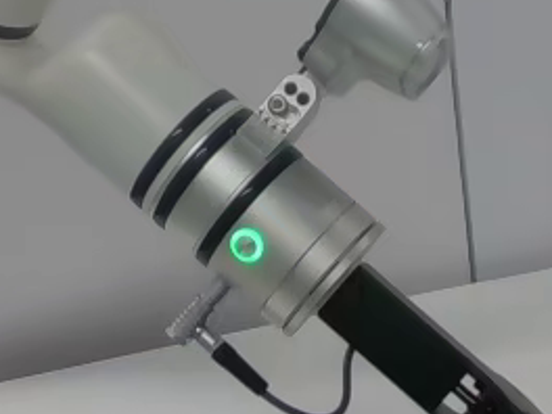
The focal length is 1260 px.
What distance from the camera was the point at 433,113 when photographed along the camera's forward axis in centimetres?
84.5

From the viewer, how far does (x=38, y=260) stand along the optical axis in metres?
0.812

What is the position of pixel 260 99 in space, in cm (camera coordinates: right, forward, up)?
(-1.0, 81.6, 6.9)

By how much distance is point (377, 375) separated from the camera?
70.7cm

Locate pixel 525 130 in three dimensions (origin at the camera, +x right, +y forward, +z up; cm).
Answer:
(16.8, 86.0, 5.1)

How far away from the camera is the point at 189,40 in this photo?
79.7 cm

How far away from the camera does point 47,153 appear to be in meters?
0.794

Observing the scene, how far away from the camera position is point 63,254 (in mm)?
814

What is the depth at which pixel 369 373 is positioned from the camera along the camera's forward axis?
71.2 centimetres

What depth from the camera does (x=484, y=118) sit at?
2.796 ft

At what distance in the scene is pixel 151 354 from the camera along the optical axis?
79.5 cm
